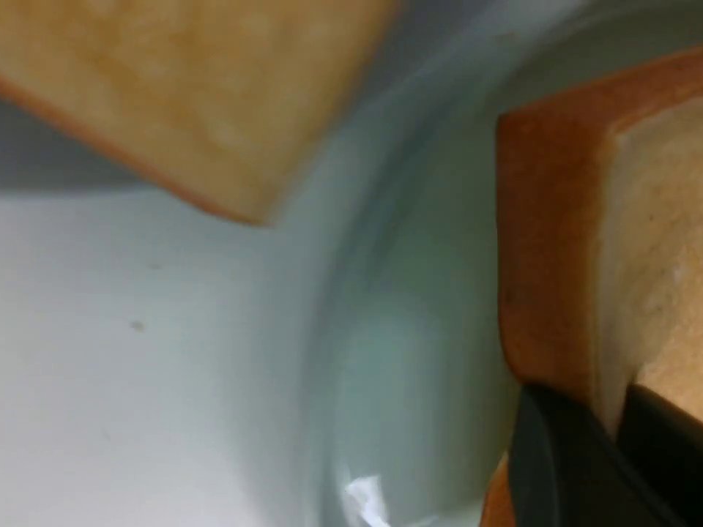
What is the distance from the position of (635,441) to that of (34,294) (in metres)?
0.094

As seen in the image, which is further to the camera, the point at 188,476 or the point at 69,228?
the point at 188,476

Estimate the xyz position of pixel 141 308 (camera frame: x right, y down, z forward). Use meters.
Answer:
(-0.035, 0.008, 0.111)

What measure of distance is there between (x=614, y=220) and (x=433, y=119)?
0.038m

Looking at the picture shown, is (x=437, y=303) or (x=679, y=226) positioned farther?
(x=437, y=303)

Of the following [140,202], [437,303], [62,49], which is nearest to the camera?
[62,49]

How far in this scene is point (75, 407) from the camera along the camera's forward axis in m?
0.109

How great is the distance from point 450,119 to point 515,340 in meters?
0.041

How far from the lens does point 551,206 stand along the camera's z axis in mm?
97

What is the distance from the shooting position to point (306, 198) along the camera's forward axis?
0.117 m

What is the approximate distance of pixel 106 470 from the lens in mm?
115

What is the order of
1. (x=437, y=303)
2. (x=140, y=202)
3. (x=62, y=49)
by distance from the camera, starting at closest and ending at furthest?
1. (x=62, y=49)
2. (x=140, y=202)
3. (x=437, y=303)

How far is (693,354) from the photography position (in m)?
0.120

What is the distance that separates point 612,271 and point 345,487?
0.068 metres

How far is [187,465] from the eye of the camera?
122 millimetres

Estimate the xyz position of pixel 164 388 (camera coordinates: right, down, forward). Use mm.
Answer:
(-33, 22, 116)

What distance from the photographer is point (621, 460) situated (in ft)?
0.290

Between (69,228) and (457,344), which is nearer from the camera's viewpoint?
(69,228)

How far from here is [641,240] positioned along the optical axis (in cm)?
10.1

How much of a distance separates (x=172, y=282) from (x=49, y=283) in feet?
0.063

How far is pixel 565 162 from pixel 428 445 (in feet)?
0.226

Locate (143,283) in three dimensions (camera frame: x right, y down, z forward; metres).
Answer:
(-0.035, 0.003, 0.110)

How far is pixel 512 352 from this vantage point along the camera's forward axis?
0.111 meters
